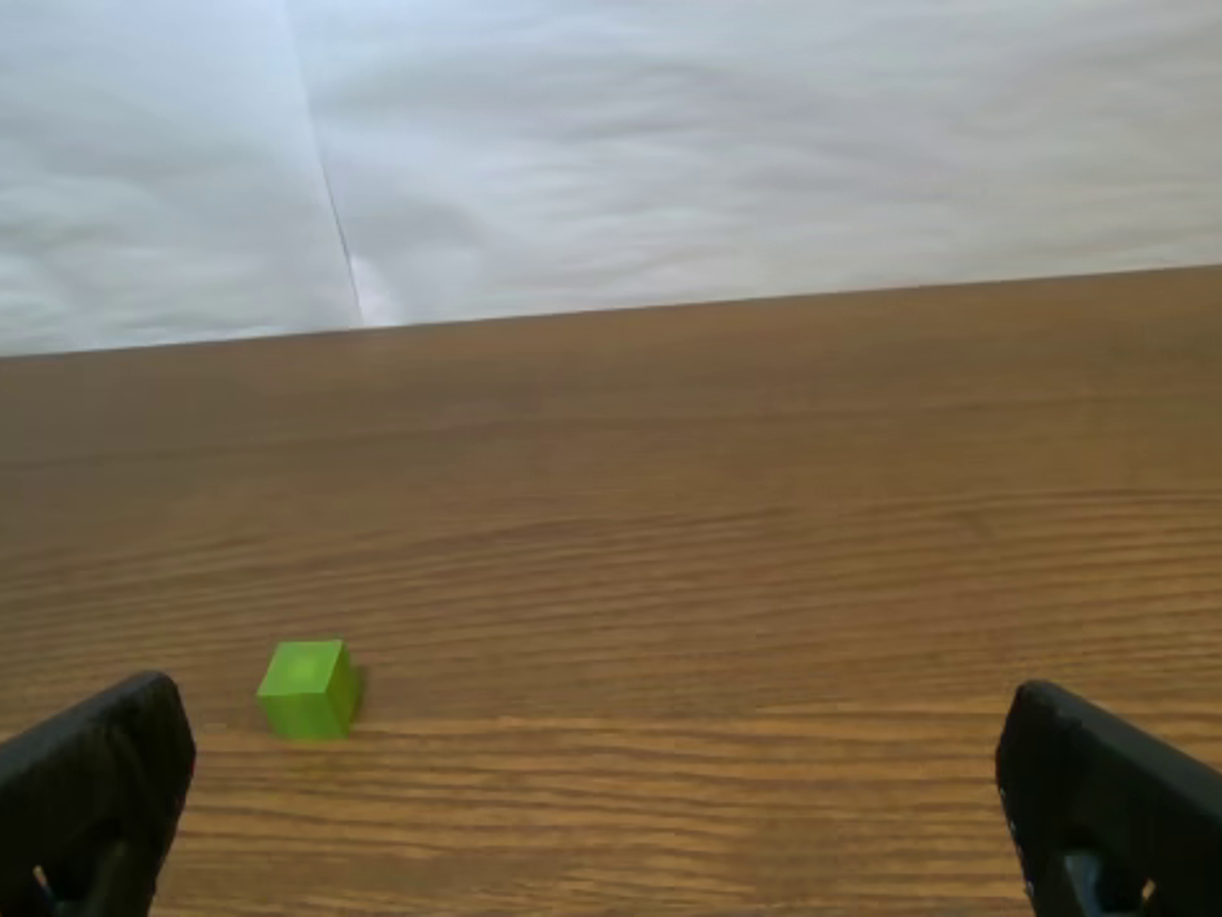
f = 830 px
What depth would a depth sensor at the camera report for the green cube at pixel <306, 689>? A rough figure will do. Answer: That's 305 mm.
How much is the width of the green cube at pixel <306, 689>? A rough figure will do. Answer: Somewhere near 36 mm.
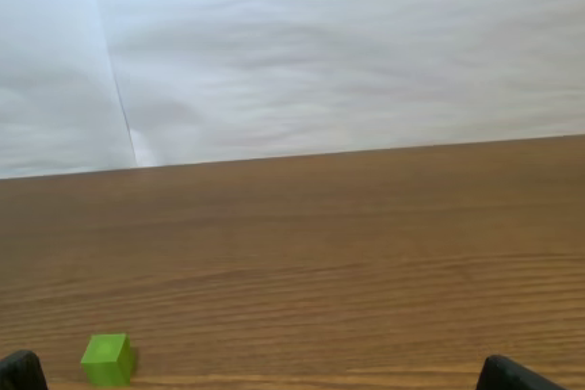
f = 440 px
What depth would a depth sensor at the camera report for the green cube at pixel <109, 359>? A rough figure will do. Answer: That's 304 mm.
